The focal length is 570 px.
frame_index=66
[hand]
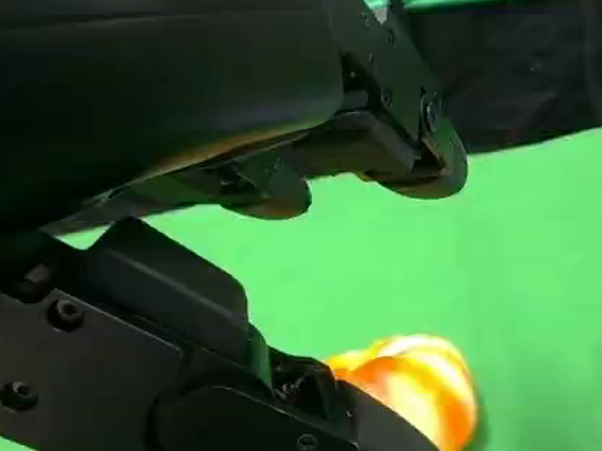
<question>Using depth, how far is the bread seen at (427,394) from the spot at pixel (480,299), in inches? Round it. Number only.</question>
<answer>5</answer>
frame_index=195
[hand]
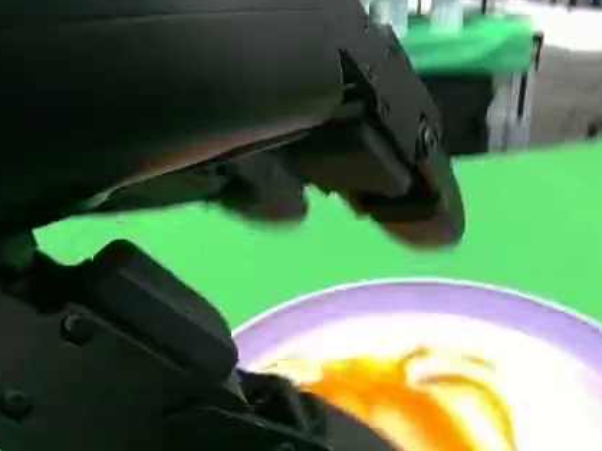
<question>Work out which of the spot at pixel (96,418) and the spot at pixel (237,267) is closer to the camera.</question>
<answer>spot at pixel (96,418)</answer>
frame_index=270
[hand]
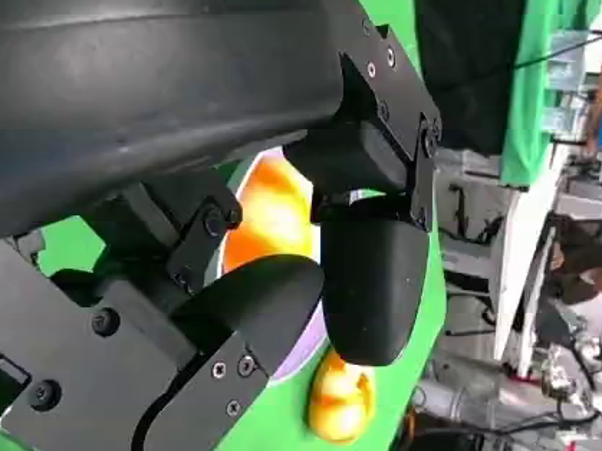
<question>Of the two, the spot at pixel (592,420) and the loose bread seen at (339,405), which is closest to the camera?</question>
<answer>loose bread seen at (339,405)</answer>
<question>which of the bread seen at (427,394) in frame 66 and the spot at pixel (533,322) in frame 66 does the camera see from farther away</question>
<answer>spot at pixel (533,322) in frame 66</answer>
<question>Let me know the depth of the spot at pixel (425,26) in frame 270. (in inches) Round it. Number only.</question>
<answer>36</answer>
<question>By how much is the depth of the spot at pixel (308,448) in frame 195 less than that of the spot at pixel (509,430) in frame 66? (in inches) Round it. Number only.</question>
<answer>5</answer>
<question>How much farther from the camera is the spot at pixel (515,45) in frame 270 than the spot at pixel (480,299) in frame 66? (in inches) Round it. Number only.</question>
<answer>22</answer>
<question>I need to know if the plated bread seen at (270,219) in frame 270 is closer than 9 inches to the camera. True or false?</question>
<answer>False</answer>
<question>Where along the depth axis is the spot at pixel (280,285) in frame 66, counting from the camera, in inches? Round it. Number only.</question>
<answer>16</answer>
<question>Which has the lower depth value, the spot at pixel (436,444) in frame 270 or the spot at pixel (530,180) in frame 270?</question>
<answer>spot at pixel (530,180) in frame 270</answer>
